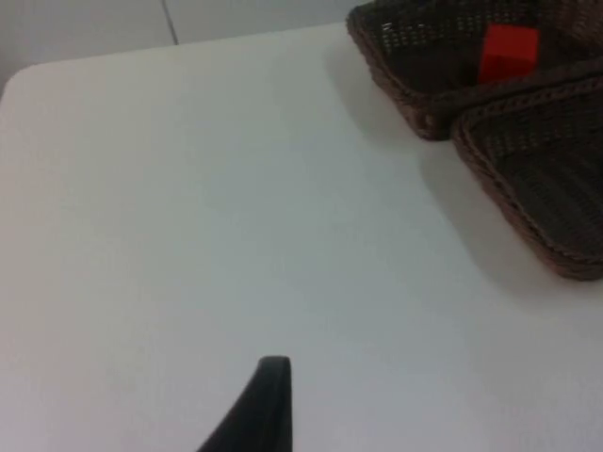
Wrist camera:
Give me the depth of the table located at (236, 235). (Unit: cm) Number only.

52.8

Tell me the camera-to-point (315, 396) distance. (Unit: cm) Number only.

42.1

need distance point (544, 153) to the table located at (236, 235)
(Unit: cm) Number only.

29.7

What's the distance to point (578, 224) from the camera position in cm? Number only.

48.8

